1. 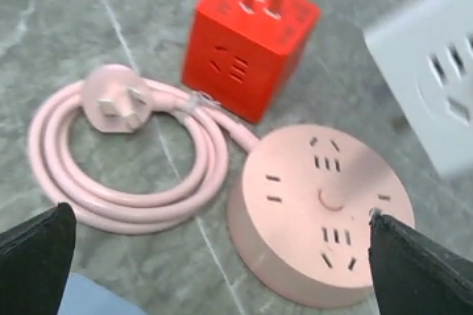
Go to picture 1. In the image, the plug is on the left.
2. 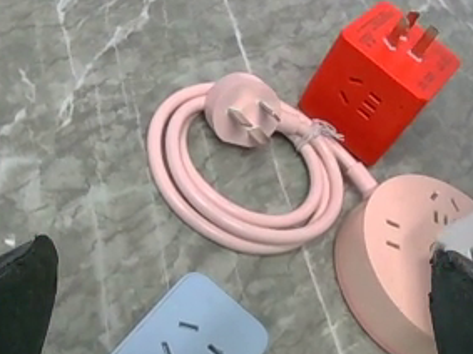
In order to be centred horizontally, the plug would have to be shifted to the left.
